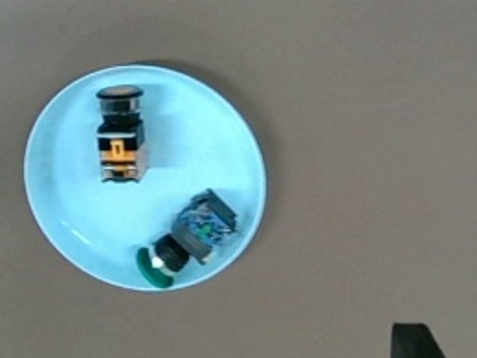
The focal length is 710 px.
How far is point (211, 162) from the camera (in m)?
0.548
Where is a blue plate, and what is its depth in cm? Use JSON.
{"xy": [202, 147], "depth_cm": 54.5}
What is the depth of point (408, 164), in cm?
53.7
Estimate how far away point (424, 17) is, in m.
0.508
